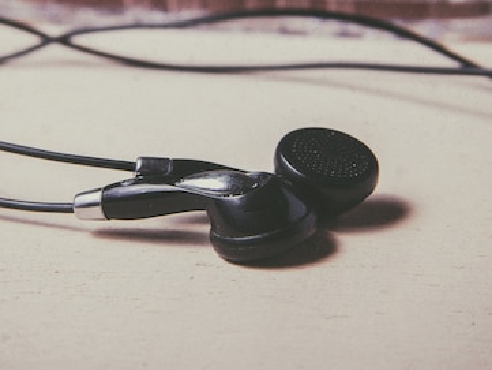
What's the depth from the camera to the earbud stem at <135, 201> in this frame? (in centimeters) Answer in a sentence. The camera is separated from the earbud stem at <135, 201> by 16 cm.
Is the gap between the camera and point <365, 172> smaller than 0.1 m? no
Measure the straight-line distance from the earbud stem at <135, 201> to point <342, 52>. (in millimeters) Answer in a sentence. Measured in 3D, the distance from the earbud stem at <135, 201> to point <342, 52> is 62 mm.
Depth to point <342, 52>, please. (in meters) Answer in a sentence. Along the camera's viewing axis, point <342, 52> is 0.21 m out.
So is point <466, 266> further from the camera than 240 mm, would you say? no
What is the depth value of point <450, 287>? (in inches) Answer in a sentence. Point <450, 287> is at a depth of 6 in.
